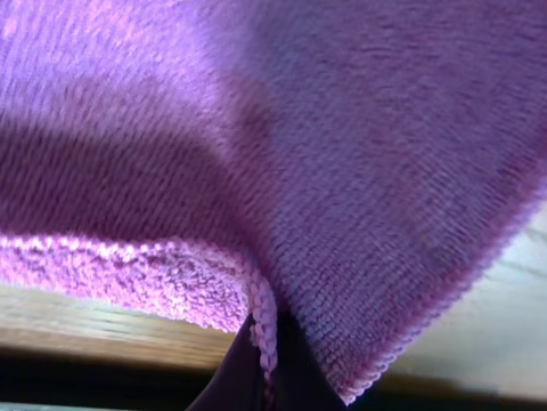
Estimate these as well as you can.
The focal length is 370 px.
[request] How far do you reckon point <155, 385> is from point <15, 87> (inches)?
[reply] approx. 6.1 in
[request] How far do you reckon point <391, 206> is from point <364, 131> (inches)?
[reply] approx. 0.8 in
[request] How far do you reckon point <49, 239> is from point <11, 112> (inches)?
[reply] approx. 1.4 in
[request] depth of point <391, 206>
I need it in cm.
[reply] approx. 9.8 cm
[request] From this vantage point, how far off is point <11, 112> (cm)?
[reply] approx. 8.6 cm
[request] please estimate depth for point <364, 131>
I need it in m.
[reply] approx. 0.095 m
